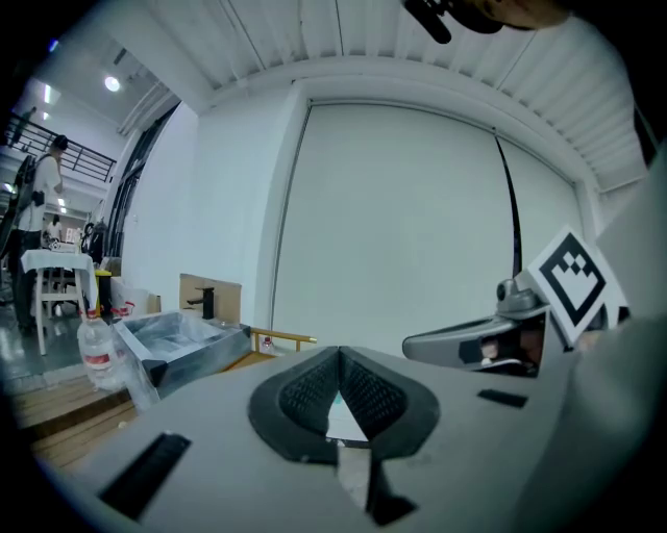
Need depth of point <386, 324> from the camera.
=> 86.7 cm
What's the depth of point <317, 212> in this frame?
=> 95.0 cm
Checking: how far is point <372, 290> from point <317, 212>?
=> 58.4 cm
